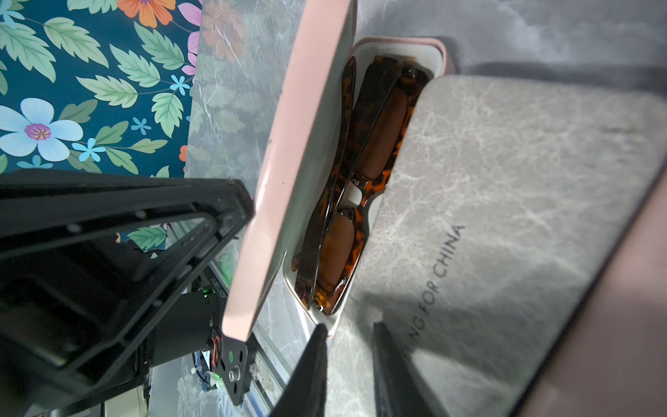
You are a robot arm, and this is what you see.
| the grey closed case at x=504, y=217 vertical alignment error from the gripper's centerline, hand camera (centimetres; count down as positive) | -5.4 |
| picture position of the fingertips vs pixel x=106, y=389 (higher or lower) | higher |
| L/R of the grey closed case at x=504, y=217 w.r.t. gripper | right |
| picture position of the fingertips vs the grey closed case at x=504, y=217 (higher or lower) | lower |
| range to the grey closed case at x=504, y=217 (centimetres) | 6.9 |
